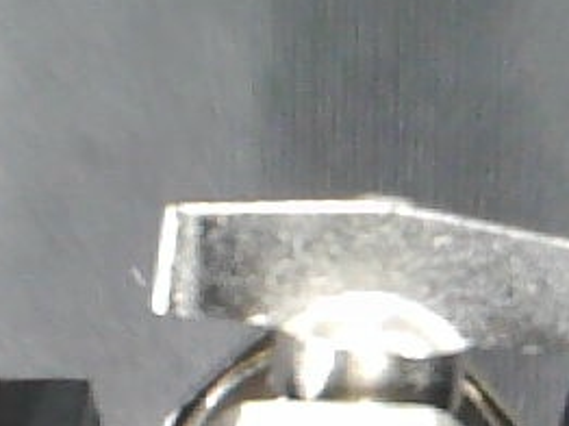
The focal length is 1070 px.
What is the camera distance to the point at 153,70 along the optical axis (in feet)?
0.859

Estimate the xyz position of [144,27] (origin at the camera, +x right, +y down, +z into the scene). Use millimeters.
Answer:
(-34, -45, 262)

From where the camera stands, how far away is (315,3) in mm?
259

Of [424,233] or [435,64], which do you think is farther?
[435,64]

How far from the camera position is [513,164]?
0.259 m

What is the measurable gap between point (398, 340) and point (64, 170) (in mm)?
164

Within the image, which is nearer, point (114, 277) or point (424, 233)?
point (424, 233)

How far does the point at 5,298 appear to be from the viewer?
26.4 cm

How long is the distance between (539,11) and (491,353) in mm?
83

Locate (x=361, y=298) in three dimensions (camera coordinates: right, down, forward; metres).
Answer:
(0.008, 0.009, 0.117)

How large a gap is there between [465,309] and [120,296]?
0.510 ft

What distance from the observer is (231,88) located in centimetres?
26.1

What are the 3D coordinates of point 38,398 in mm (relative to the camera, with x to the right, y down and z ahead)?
(-24, 18, 106)

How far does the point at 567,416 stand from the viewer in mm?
110

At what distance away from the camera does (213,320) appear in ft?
0.853

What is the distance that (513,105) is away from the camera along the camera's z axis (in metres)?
0.259

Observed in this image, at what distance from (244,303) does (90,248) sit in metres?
0.151

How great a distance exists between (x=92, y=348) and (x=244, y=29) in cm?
8.6

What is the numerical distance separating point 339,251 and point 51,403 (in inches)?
1.33

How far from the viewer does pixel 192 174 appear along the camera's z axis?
262 mm
